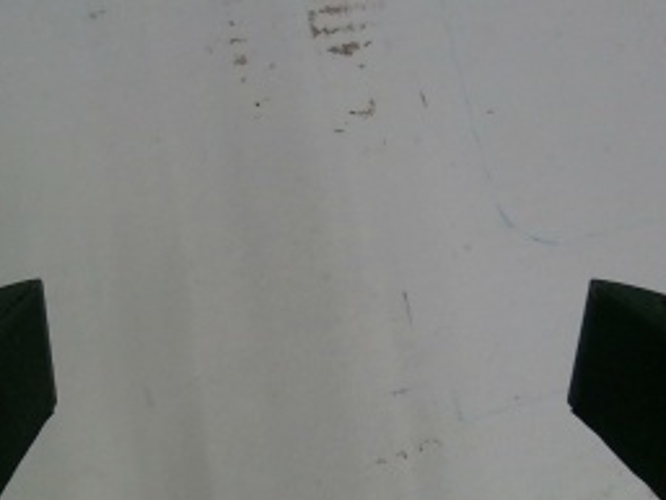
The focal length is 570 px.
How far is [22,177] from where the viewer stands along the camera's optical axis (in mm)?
219

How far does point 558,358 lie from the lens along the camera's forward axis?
296 mm

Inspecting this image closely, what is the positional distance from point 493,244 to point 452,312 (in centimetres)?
4.3

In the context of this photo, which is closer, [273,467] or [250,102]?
[273,467]

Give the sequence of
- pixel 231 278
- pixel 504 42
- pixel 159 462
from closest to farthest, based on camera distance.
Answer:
pixel 159 462, pixel 231 278, pixel 504 42

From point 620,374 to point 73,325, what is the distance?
0.636 feet

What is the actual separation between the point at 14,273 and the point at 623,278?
0.301 m

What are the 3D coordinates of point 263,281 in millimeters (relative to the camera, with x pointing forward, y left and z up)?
(248, 32, -14)

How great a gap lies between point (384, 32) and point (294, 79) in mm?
58

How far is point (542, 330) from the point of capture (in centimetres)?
29.6

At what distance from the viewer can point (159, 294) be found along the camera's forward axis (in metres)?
0.231

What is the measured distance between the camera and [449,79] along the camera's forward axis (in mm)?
305

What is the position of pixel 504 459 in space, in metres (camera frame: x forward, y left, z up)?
(0.274, -0.080, -0.099)

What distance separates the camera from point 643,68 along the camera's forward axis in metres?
0.355

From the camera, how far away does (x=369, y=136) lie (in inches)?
11.08

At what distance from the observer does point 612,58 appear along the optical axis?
348 millimetres

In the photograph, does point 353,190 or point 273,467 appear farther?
point 353,190

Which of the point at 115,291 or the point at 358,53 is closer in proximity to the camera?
the point at 115,291

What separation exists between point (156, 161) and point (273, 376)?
0.107 meters

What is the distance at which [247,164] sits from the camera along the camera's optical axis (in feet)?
0.839

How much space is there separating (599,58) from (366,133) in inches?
6.22

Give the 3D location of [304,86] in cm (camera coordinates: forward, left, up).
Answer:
(27.4, 1.5, 7.8)

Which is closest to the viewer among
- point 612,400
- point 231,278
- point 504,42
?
point 612,400
